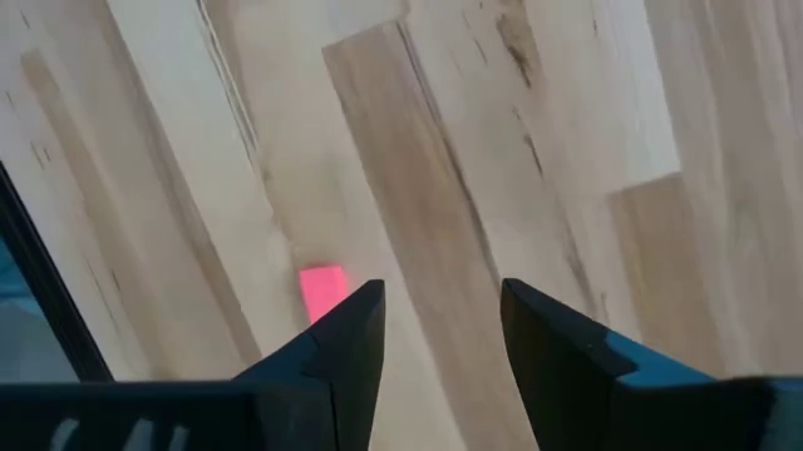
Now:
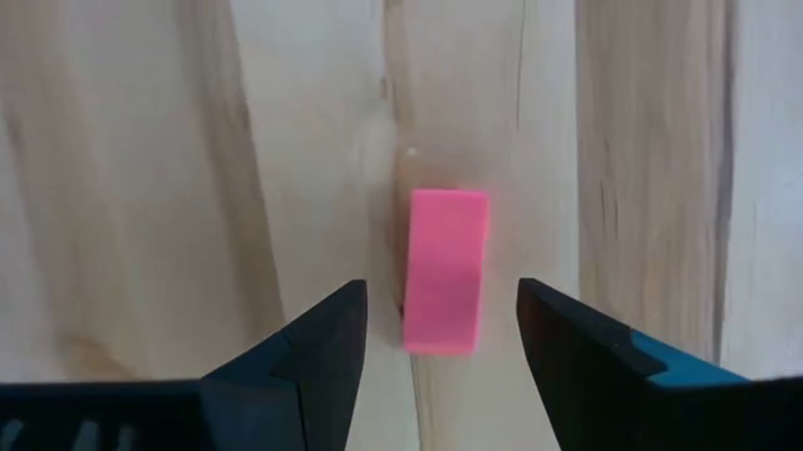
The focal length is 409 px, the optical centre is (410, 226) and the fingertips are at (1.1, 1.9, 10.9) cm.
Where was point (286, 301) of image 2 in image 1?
[260, 343]
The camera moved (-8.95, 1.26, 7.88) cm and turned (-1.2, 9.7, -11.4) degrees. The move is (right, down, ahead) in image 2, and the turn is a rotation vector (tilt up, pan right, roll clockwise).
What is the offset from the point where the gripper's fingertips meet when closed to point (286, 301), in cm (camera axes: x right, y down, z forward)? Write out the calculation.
Match in image 1: (260, 343)
Lens distortion: small
With the camera's turn undone = (260, 343) rotated by (1.2, -9.7, 11.4) degrees = (155, 302)
Shift in x = 155 - 286 = -131 px
Pixels from centre = 155 - 410 = -255 px
Depth = (focal length * move right - pixels from centre * move ahead) / shift = (409 * (-8.95) - (-255) * 7.88) / (-131) = (-3660.55 - (-2009.4)) / (-131) = -1651.15 / (-131) = 12.6 cm
Right of the camera = (x - centre x) * depth / focal length = (286 - 410) * 12.6 / 409 = -3.8 cm
Down from the camera = (y - centre y) * depth / focal length = (301 - 226) * 12.6 / 409 = 2.3 cm
Offset = (right, down, depth) - fingertips = (-3.8, 2.3, 12.6) - (1.1, 1.9, 10.9) = (-4.9, 0.4, 1.7) cm
Between the fingers? maybe
